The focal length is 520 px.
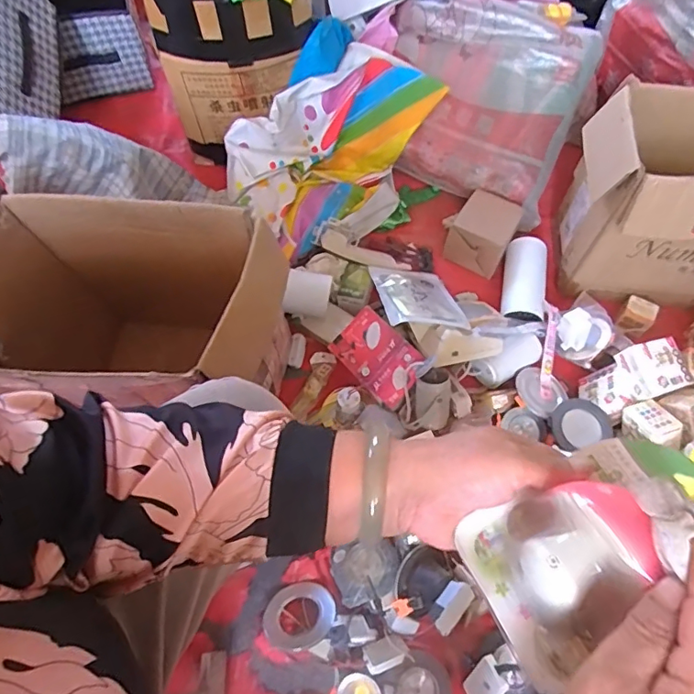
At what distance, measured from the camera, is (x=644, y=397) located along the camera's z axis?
2.609 feet

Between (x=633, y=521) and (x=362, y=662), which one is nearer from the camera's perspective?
(x=633, y=521)

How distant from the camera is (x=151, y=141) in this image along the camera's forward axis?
1.208 metres

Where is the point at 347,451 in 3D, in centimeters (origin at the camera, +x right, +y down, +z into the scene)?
(0.0, 6.3, 31.0)

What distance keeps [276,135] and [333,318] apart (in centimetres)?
39.8

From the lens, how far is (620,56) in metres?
1.111

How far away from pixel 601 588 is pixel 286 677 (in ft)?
1.903

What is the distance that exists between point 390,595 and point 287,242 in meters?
0.617

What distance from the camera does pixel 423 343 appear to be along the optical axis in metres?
0.880

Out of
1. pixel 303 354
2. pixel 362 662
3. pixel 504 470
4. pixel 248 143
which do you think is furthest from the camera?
pixel 248 143

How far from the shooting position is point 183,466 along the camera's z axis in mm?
299

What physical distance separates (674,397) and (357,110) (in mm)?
788

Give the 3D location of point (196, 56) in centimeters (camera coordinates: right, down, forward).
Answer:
(-27.8, -53.8, 96.1)

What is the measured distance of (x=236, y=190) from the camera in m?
1.066

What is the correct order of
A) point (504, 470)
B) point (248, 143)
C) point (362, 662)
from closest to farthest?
point (504, 470) < point (362, 662) < point (248, 143)

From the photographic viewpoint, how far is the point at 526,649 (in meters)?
0.286

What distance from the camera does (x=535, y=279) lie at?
954 mm

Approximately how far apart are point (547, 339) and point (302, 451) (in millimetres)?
699

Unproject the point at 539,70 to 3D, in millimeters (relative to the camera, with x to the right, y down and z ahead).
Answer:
(364, -523, 961)

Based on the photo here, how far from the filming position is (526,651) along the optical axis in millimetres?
285

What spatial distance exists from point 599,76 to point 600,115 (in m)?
0.443

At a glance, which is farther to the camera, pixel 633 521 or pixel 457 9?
pixel 457 9
